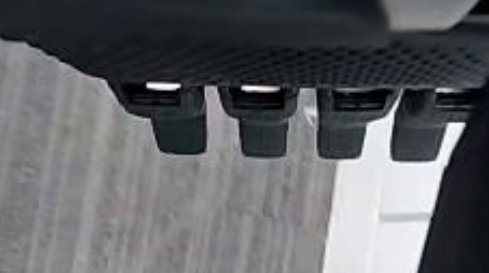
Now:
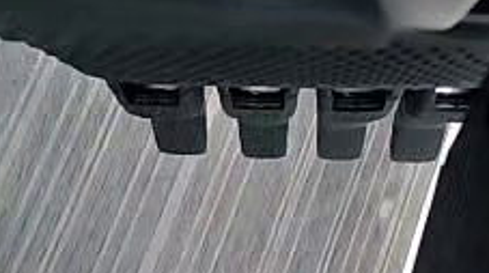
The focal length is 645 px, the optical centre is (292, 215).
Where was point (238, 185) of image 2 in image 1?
hidden
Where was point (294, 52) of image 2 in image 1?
on the gripper
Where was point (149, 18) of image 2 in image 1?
on the gripper
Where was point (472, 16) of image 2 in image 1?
on the gripper
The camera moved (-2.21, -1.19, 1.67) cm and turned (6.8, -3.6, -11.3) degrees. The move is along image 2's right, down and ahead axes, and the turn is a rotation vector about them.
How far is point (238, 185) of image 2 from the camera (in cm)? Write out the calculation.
Same point in image 1: hidden, so can't triangulate
Depth ≈ 64.1 cm
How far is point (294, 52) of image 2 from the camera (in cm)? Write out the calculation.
Same point in image 1: it moves with the camera, so can't triangulate
Depth ≈ 7.4 cm
